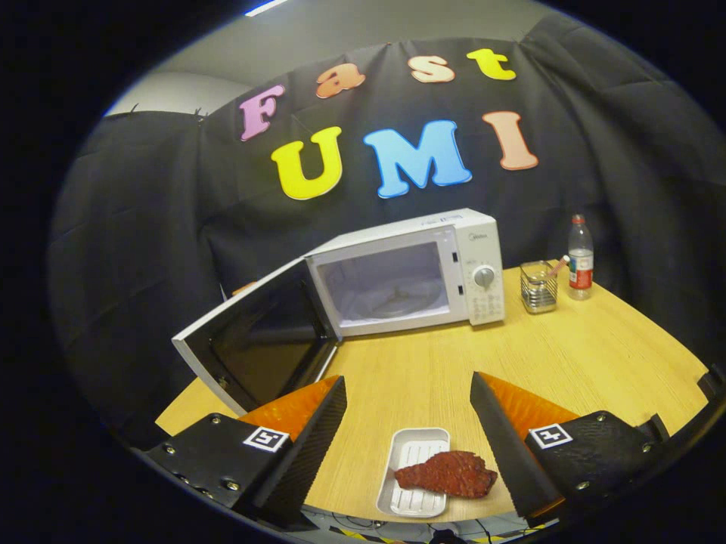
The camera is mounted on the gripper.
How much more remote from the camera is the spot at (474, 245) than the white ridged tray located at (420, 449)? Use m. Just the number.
0.173
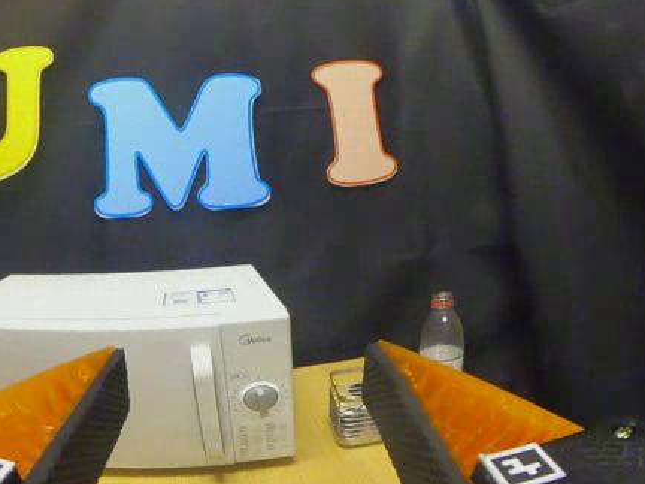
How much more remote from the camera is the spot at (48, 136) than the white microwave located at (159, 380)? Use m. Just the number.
0.343
